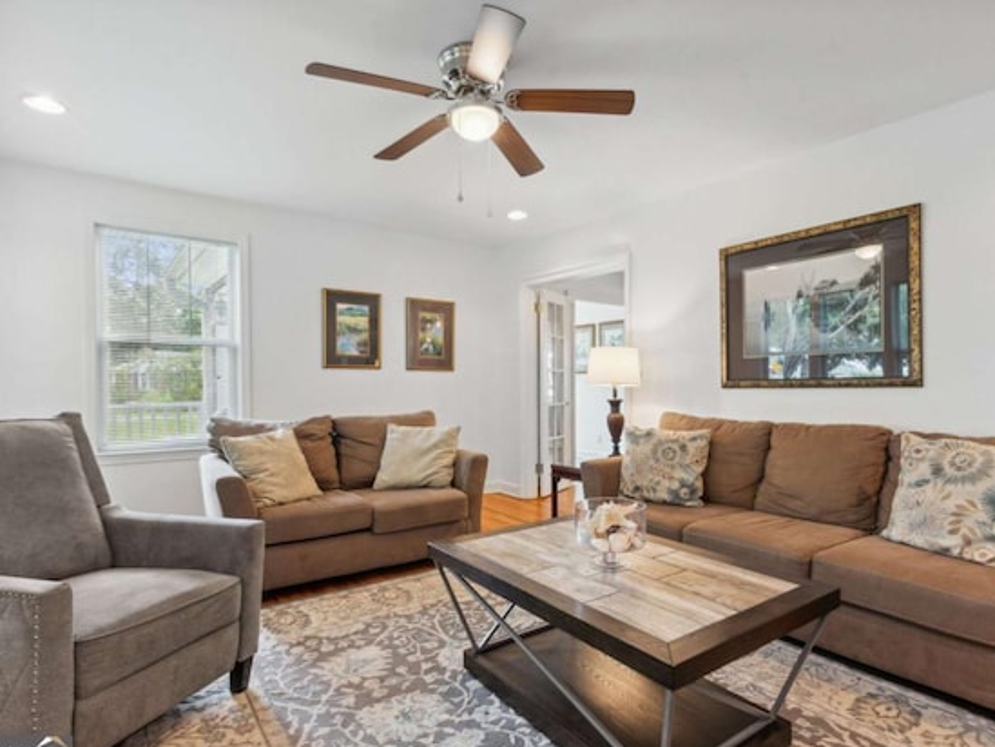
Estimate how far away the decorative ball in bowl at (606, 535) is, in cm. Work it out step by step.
Endpoints: (576, 530), (646, 530)
True size ≈ 22.9 cm
Size in the image = 646 - 576 = 70 px
Focal length ≈ 560 px
Depth = focal length · true size / size in the image = 560 · 22.9 / 70 = 183.2 cm
